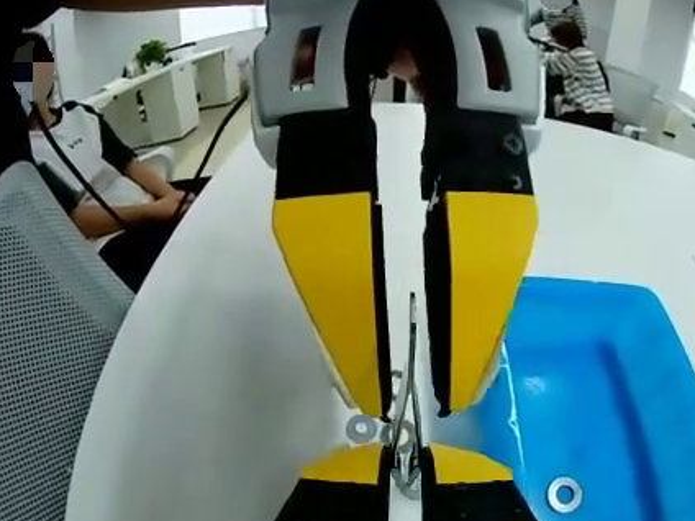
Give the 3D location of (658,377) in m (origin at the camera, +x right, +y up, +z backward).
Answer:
(0.175, -0.065, -0.130)

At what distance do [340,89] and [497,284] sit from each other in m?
0.058

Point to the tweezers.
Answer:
[410, 384]

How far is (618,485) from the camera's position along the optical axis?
111 mm

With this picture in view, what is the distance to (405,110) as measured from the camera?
1.933 ft

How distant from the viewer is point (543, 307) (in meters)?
0.172

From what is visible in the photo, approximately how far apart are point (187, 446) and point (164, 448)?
16 millimetres

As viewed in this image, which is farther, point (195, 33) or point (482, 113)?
point (195, 33)

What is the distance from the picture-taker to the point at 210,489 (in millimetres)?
141

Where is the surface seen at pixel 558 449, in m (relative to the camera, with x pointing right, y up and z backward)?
(0.108, -0.100, -0.137)

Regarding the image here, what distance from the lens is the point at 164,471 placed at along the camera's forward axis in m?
0.147

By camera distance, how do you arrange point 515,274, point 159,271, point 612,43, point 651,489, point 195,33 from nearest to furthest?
point 515,274 < point 651,489 < point 159,271 < point 612,43 < point 195,33

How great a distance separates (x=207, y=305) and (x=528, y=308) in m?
0.217

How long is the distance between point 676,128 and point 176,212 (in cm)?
363.5

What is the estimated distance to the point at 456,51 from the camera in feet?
0.251

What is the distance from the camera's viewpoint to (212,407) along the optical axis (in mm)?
179

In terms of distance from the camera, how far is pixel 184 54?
3275 mm

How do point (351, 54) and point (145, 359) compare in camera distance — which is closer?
point (351, 54)
